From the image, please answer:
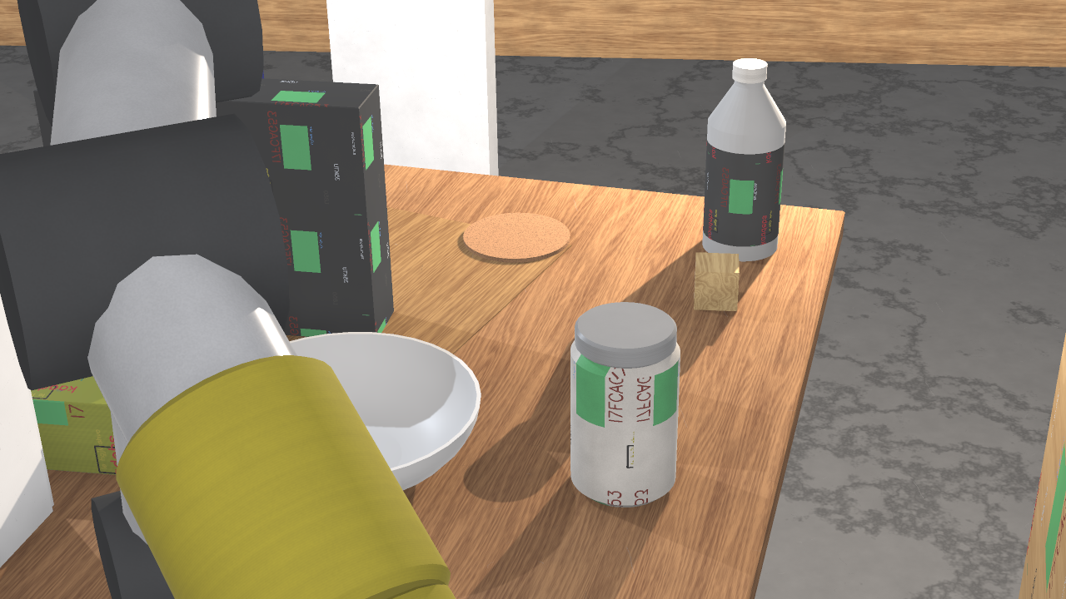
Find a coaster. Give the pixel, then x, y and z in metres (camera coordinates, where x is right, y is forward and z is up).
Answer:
[516,237], at (-0.015, 1.385, 0.058)

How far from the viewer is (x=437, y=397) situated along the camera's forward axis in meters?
1.099

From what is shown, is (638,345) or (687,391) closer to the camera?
(638,345)

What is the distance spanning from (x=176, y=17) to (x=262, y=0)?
382.0 centimetres

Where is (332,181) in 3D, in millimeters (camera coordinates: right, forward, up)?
(-157, 1156, 93)

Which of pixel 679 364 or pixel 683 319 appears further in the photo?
pixel 683 319

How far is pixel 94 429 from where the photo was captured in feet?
3.406

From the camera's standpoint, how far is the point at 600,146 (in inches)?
142.59

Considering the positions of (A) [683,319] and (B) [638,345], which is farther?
(A) [683,319]

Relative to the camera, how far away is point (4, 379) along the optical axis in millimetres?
946

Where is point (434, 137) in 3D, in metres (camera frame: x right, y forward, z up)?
(-0.183, 2.729, 0.300)

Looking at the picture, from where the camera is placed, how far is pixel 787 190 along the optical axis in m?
3.369

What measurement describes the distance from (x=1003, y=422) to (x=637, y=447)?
5.524 ft

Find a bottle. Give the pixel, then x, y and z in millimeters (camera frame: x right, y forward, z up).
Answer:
(744, 167), at (187, 1302, 117)

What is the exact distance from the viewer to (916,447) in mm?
2435

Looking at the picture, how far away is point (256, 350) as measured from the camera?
0.439 metres

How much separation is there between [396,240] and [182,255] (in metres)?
0.945

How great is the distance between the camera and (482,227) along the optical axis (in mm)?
1406

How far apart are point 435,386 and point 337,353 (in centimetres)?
8.4
